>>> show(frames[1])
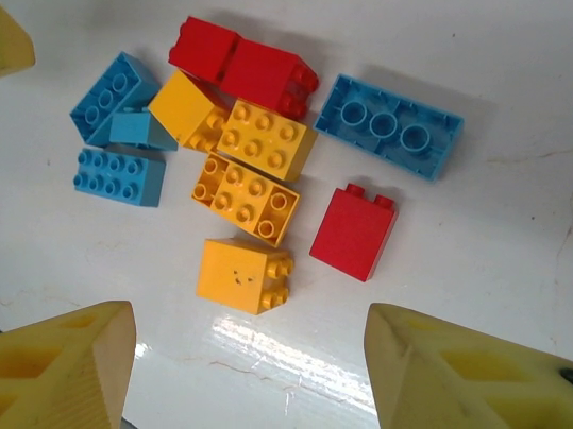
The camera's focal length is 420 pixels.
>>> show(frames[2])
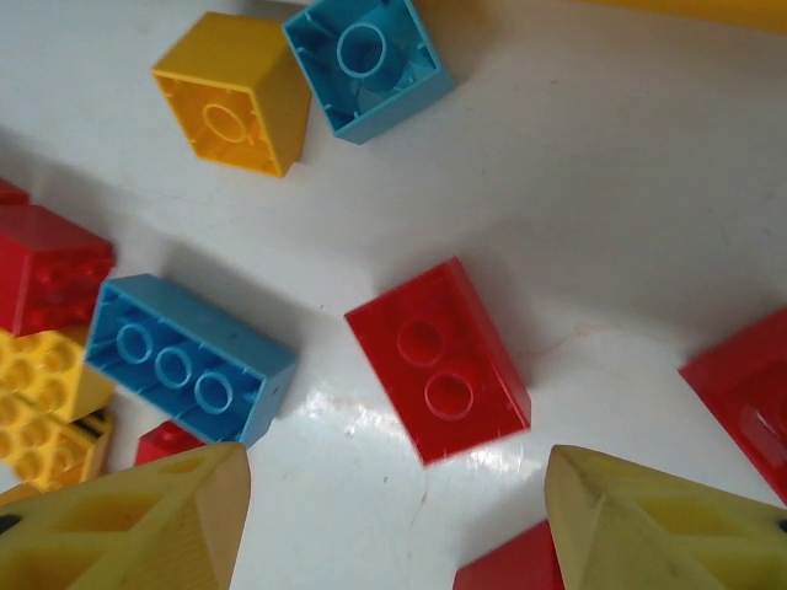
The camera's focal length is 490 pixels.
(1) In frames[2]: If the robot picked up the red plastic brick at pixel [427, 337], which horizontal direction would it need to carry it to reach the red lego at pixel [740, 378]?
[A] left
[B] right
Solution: B
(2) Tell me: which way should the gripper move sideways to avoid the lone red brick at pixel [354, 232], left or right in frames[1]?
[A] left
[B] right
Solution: A
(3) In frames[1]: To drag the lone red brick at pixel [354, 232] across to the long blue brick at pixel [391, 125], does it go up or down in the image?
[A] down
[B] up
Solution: B
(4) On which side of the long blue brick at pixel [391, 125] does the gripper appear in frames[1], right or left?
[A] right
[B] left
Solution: B
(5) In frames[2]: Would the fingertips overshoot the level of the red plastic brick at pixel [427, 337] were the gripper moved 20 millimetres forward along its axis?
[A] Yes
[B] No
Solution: B
